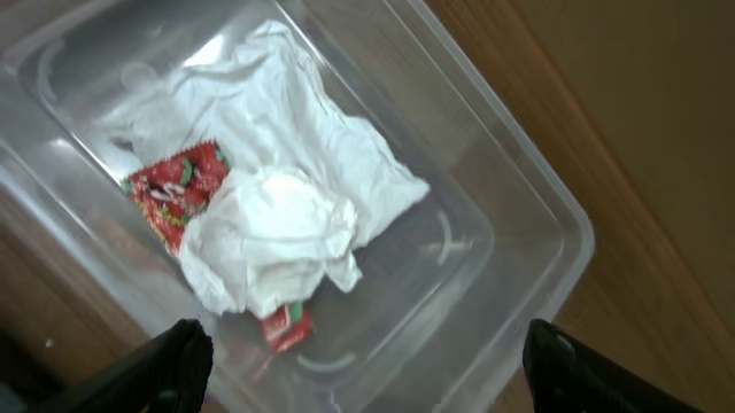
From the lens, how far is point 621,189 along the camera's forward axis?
355 mm

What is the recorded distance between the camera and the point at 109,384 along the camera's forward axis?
0.062 metres

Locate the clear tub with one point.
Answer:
(504, 264)

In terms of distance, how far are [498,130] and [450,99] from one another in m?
0.032

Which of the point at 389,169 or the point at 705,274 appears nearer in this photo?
the point at 389,169

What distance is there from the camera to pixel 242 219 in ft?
0.735

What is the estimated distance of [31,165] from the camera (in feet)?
0.713

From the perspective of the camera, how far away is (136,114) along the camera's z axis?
0.222 metres

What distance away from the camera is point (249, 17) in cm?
24.9

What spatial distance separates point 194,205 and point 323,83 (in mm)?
123

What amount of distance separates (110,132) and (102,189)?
0.117 feet

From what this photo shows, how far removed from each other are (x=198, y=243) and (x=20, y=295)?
0.349ft

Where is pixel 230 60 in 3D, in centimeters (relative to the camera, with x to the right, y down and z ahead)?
(-9.0, -9.6, 24.2)

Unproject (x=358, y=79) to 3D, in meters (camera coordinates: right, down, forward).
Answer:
(-0.007, -0.093, 0.271)

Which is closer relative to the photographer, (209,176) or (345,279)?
(209,176)

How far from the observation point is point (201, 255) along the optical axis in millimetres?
208

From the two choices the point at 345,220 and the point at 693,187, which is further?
the point at 693,187

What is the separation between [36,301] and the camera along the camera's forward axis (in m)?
0.211
